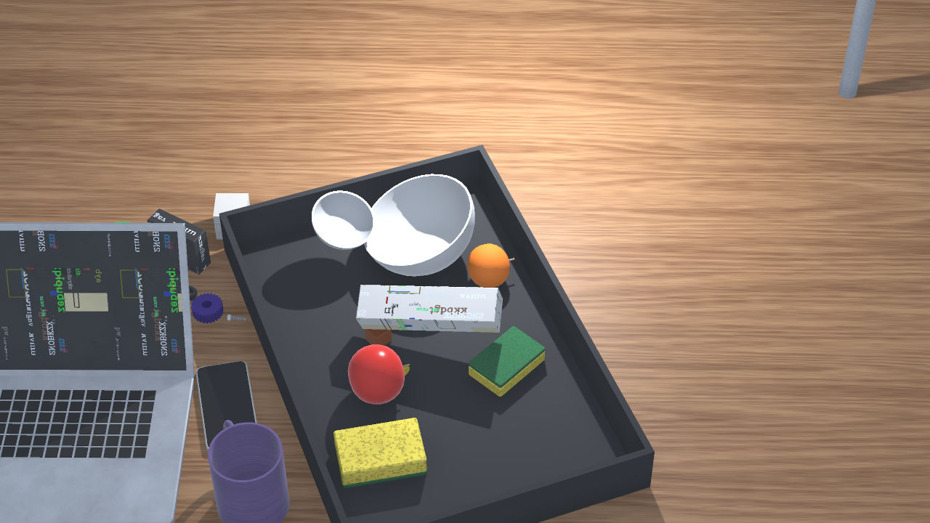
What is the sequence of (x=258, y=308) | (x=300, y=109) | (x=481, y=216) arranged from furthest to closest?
(x=300, y=109) > (x=481, y=216) > (x=258, y=308)

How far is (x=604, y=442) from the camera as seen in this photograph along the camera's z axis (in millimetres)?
2300

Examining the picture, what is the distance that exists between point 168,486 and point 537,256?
1.947ft

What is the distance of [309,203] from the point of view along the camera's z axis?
2527 mm

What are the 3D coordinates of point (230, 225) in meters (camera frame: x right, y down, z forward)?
(-0.333, -0.051, 2.500)

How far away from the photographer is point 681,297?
2.477m

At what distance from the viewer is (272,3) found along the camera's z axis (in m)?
2.928

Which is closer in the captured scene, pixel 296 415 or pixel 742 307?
pixel 296 415

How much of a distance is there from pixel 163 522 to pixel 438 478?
35.2cm

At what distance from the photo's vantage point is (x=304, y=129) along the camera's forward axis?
2.717 m

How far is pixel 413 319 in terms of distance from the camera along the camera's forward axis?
2.349 meters

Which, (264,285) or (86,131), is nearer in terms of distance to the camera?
(264,285)

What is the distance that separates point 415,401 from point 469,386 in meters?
0.077

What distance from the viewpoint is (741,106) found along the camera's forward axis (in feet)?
9.024

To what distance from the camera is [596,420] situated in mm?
2324

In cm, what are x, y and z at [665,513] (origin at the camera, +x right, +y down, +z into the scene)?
(25.5, 32.0, 222.6)

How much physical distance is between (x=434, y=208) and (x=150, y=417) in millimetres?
518
